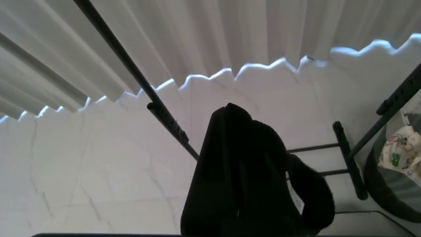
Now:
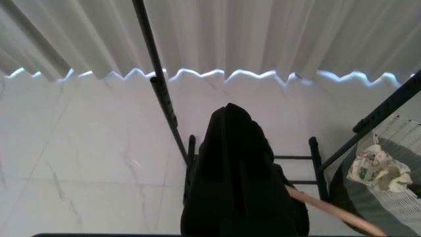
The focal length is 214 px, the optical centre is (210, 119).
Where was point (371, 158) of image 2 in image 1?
[403, 142]
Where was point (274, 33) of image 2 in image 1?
[275, 21]
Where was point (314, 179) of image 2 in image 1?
[345, 167]
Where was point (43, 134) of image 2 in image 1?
[75, 163]
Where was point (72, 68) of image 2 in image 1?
[89, 97]
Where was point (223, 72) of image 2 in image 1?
[230, 69]
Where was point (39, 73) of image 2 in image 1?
[62, 107]
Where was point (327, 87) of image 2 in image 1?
[345, 64]
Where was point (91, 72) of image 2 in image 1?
[105, 96]
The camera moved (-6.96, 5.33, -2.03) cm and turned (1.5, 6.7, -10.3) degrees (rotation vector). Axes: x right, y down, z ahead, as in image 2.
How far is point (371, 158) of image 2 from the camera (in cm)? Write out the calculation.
In image 1: (403, 142)
Lens distortion: small
With the camera's turn undone = (403, 142) rotated by (-1.5, -6.7, 10.3) degrees = (356, 175)
Shift in y = 175 − 158 = 17 px
Pixels from centre = 175 − 119 = 56 px
Depth = (focal length × move down − pixels from centre × move ahead) / shift = (214 × 5.33 − 56 × (-2.03)) / 17 = (1140.62 − (-113.68)) / 17 = 1254.3 / 17 = 73.8 cm
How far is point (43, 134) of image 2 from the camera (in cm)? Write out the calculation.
In image 1: (75, 163)
Lens distortion: small
With the camera's turn undone = (75, 163) rotated by (-1.5, -6.7, 10.3) degrees = (29, 143)
Shift in x = 29 − 43 = -14 px
Pixels from centre = 29 − 210 = -181 px
Depth = (focal length × move right − pixels from centre × move ahead) / shift = (214 × (-6.96) − (-181) × (-2.03)) / (-14) = (-1489.44 − 367.43) / (-14) = -1856.87 / (-14) = 132.6 cm
